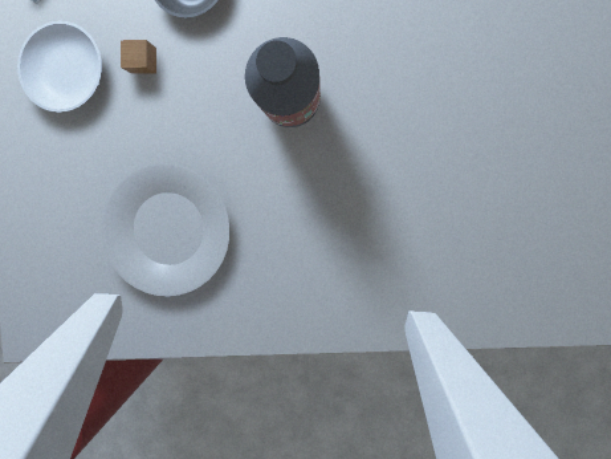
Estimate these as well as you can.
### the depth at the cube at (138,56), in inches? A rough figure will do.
18 inches

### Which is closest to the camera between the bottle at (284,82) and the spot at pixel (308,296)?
the bottle at (284,82)

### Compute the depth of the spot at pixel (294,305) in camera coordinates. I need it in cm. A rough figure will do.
50 centimeters

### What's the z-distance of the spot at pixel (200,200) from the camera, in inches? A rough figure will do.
19 inches

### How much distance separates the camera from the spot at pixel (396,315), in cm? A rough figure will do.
50 centimeters

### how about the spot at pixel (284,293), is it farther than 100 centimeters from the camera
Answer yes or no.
no

